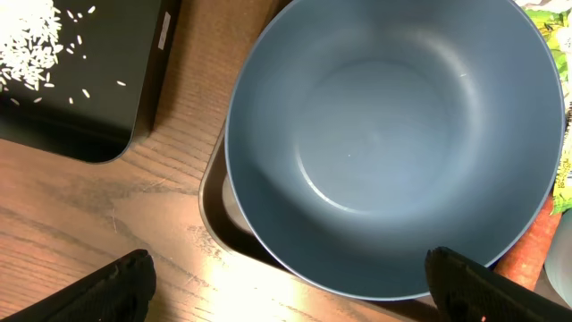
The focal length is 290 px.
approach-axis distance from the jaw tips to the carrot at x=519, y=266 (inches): 3
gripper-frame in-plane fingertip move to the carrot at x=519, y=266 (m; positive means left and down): (-0.17, 0.09)
